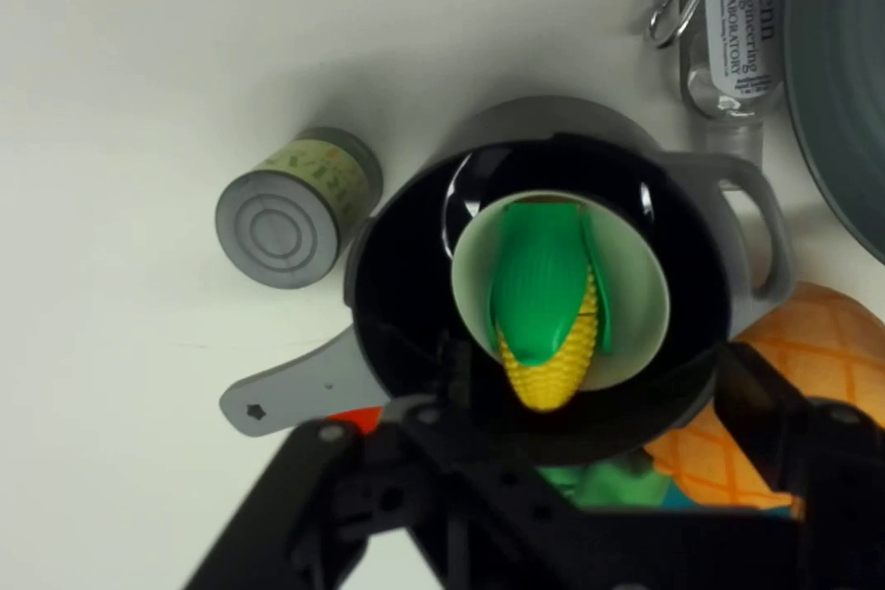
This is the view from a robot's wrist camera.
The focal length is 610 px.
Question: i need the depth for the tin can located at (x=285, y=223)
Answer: 206 millimeters.

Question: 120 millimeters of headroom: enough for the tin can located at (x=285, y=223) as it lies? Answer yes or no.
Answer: Yes.

